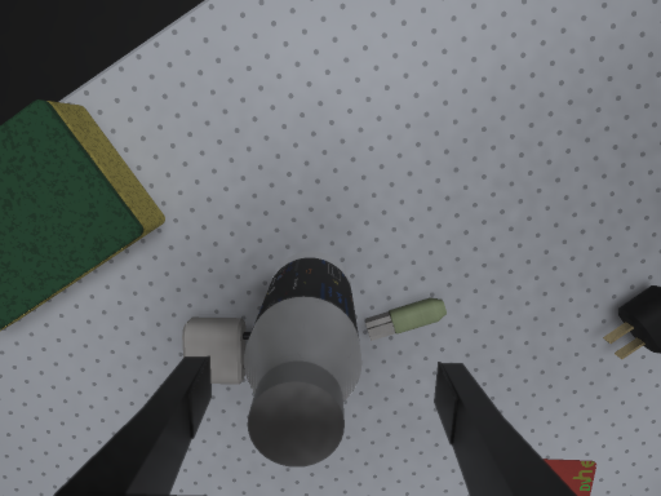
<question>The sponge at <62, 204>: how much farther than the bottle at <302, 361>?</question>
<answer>6 centimeters</answer>
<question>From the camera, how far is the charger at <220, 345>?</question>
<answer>25 centimeters</answer>
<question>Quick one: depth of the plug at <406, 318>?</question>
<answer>26 centimeters</answer>
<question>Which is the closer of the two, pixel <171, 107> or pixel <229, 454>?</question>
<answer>pixel <171, 107></answer>
